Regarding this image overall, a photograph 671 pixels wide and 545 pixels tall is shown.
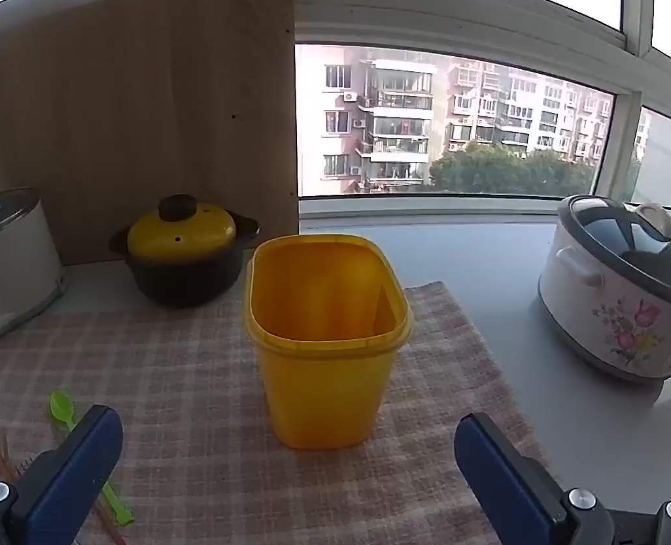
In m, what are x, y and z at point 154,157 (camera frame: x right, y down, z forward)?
(-0.257, -0.169, 0.521)

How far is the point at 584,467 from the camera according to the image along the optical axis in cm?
31.4

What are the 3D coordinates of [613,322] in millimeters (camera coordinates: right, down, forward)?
(319, 51, 375)

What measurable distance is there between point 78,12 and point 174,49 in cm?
16.1

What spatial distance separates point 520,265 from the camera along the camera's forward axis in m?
0.63

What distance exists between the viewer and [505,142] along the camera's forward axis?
2.462ft

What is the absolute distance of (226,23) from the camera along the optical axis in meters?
0.46

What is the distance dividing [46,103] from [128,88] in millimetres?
135

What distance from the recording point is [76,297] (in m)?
0.49

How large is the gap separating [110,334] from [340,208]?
1.467 feet

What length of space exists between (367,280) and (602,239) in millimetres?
359

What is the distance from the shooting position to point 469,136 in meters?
0.73

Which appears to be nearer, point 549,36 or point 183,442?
point 183,442

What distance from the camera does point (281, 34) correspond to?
482 millimetres

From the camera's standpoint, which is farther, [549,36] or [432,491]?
[549,36]

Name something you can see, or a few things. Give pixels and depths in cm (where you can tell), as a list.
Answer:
- flowered cooker [628,296]: 35.2 cm
- yellow bin [324,342]
- worktop [576,427]: 35.7 cm

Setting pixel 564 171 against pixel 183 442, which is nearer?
pixel 183 442

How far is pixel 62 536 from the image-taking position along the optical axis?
2.27 inches
